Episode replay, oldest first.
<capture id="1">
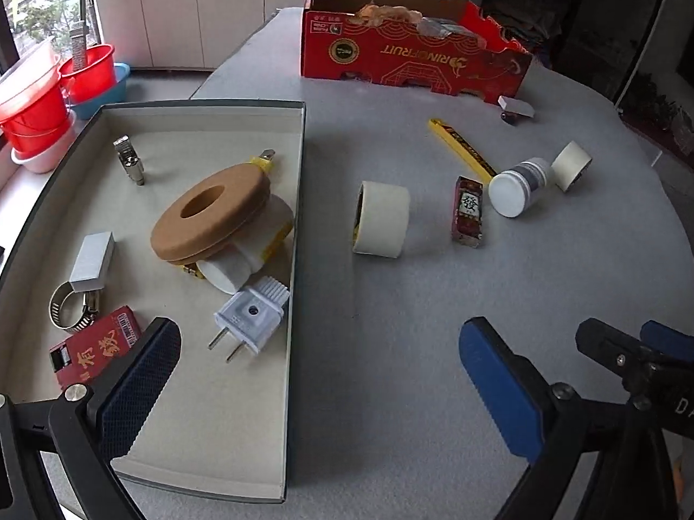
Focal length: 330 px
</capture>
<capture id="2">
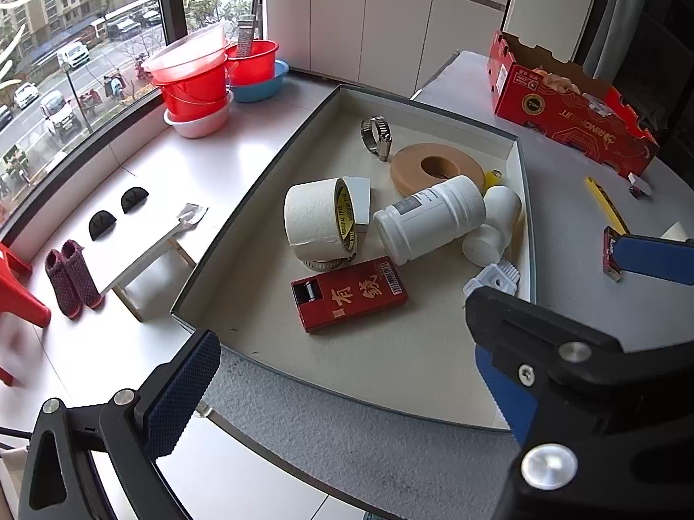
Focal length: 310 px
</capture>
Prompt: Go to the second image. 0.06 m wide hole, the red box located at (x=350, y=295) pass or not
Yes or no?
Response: yes

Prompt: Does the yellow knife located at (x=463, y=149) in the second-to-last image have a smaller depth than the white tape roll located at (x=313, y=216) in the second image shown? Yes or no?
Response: no

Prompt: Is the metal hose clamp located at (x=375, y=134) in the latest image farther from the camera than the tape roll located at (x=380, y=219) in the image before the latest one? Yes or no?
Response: yes

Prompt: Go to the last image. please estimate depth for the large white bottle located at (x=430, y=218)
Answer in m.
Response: around 0.184 m

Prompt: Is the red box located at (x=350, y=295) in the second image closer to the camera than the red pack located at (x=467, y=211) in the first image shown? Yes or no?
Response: yes

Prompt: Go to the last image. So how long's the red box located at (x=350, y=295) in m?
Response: around 0.067 m

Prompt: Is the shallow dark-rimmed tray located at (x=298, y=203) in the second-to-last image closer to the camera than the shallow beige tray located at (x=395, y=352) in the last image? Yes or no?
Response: no

